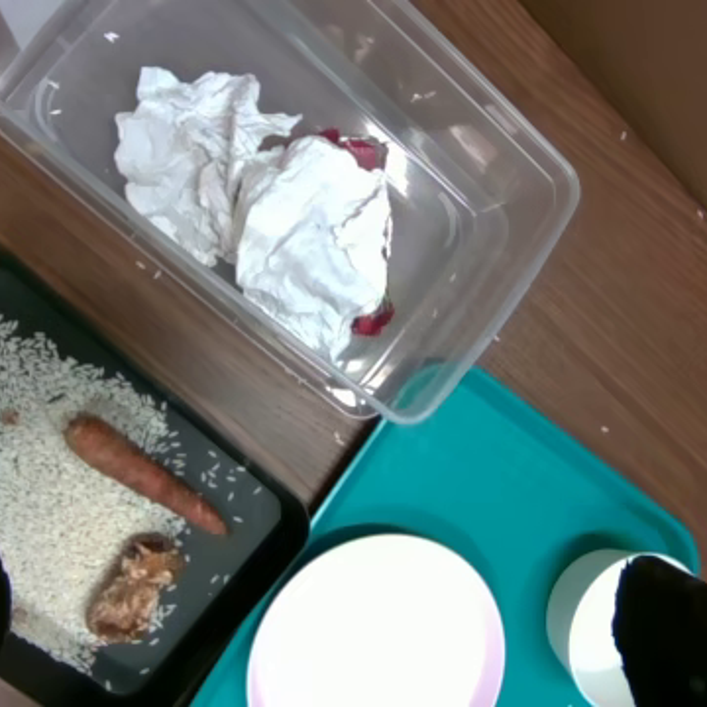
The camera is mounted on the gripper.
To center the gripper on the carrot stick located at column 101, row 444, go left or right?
left
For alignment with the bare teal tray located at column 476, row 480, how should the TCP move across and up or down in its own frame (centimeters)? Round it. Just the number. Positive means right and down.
[12, 22]
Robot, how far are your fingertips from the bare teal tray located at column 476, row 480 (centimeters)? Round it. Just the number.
40
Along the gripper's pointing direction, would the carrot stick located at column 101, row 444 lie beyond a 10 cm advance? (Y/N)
Y
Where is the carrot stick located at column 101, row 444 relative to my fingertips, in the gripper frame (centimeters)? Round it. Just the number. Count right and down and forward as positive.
[-13, 14, 25]
